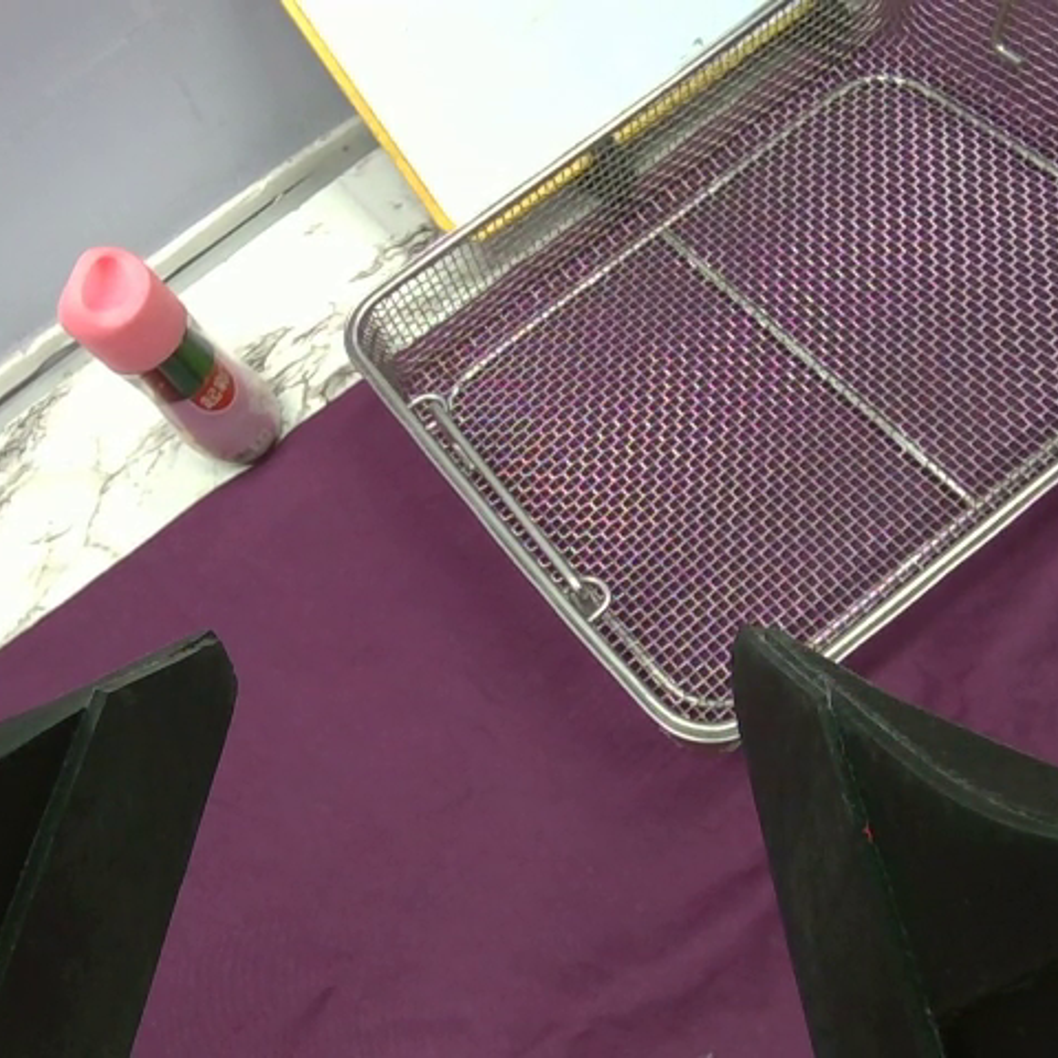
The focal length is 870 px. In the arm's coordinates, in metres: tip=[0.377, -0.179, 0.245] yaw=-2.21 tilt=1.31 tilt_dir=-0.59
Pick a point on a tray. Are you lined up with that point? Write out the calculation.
Tray: pixel (750, 364)
Spot straight below the gripper: (613, 810)
Gap right in the picture ~ 0.077 m
Gap up in the picture ~ 0.200 m
Picture right, in the arm's axes = (cos(yaw), sin(yaw)) = (cos(-2.21), sin(-2.21)) = (-0.597, -0.803)
Picture up, in the arm's axes = (-sin(yaw), cos(yaw)) = (0.803, -0.597)
Move = gap right * picture right + gap up * picture up = 0.077 * (-0.597, -0.803) + 0.200 * (0.803, -0.597) = (0.115, -0.181) m
Goal = tip + move = (0.377, -0.179) + (0.115, -0.181) = (0.492, -0.360) m
Length of the move = sqrt(0.115**2 + (-0.181)**2) = 0.214 m
Lined up (within 0.02 m)? 0.214 >= 0.02, so no
